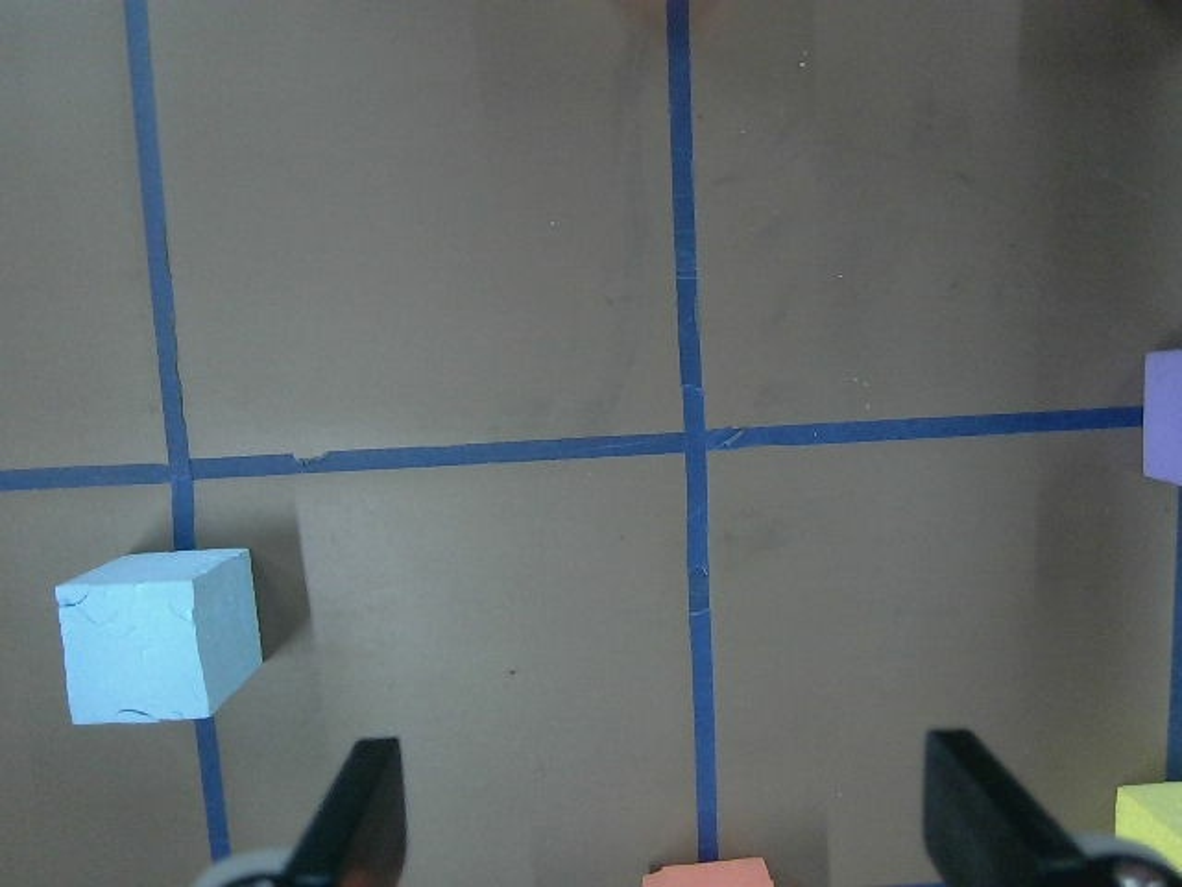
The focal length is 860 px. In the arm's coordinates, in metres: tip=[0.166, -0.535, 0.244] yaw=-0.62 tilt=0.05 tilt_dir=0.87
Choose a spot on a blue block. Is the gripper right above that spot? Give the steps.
Blue block: at (157, 627)
Going straight down, the gripper lands at: (619, 533)
Offset right in the picture ≈ -0.191 m
Offset up in the picture ≈ -0.025 m
Picture right, in the arm's axes = (cos(yaw), sin(yaw)) = (cos(-0.62), sin(-0.62)) = (0.814, -0.581)
Picture up, in the arm's axes = (-sin(yaw), cos(yaw)) = (0.581, 0.814)
Move = offset right × picture right + offset up × picture up = -0.191 × (0.814, -0.581) + (-0.025) × (0.581, 0.814) = (-0.170, 0.091) m
Goal = tip + move = (0.166, -0.535) + (-0.170, 0.091) = (-0.004, -0.444) m
Length of the move = √((-0.170)² + 0.091²) = 0.193 m
Lined up (within 0.02 m)? 0.193 ≥ 0.02, so no
